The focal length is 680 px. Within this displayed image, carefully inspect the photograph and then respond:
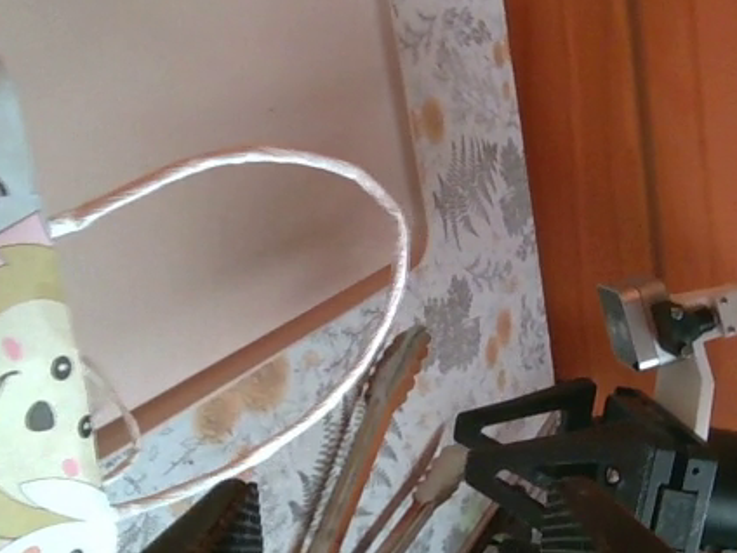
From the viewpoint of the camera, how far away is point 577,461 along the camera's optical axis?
29.4 centimetres

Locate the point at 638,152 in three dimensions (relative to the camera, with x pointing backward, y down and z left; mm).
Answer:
(-744, -139, -301)

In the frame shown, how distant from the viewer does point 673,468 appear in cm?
28.6

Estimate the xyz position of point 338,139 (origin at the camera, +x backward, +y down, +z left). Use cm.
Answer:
(-46.6, -9.3, 2.1)

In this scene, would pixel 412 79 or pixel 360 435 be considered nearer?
pixel 360 435

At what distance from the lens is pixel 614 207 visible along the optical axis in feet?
2.55

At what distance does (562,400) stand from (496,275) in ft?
1.12

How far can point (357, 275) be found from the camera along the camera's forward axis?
0.48 metres

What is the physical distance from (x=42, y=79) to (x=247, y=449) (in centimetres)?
22.1

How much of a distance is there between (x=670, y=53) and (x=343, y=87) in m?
0.42

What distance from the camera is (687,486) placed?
283 millimetres

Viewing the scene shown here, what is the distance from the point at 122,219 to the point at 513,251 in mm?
492

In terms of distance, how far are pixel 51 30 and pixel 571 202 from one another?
631 millimetres

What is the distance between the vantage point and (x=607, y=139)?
75.7 cm

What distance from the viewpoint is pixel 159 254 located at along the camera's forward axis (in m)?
0.34

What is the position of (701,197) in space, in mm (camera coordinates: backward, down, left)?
(-726, -86, -364)

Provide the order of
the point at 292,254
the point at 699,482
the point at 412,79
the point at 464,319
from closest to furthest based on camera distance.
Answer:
1. the point at 699,482
2. the point at 292,254
3. the point at 412,79
4. the point at 464,319

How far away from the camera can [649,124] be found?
0.73 m

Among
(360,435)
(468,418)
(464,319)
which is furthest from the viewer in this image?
(464,319)

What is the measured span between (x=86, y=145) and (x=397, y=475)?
339mm

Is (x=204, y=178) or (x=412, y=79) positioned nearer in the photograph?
(x=204, y=178)

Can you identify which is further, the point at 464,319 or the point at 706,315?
the point at 464,319

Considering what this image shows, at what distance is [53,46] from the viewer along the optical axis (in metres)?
0.30
